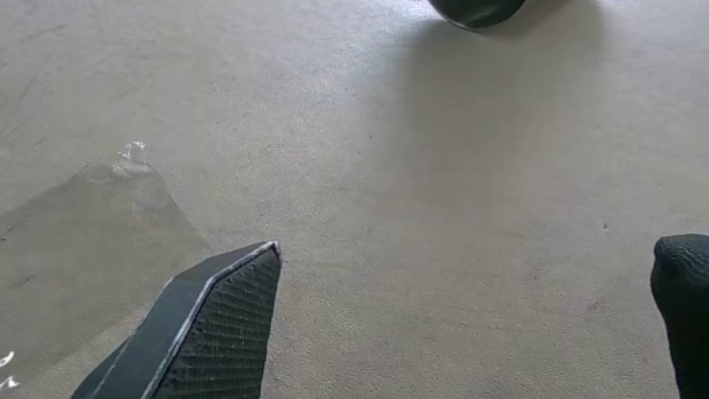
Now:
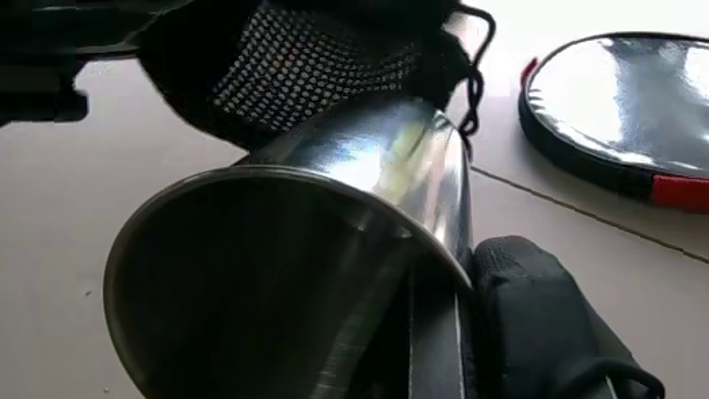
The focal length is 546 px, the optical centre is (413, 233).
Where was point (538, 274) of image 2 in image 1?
on the gripper
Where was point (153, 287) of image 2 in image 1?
on the gripper
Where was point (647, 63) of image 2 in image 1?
out of view
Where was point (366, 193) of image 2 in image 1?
moved
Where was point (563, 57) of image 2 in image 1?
out of view
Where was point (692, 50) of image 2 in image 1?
out of view
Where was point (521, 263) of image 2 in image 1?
on the gripper
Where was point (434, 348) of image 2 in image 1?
moved
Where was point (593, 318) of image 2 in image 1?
on the gripper
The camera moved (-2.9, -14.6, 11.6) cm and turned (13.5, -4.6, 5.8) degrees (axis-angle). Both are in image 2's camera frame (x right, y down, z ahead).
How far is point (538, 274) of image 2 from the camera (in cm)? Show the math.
Same point in image 1: it moves with the camera, so can't triangulate
Estimated depth ≈ 7.2 cm
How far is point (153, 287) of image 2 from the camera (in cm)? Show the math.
Same point in image 1: it moves with the camera, so can't triangulate
Estimated depth ≈ 8.4 cm
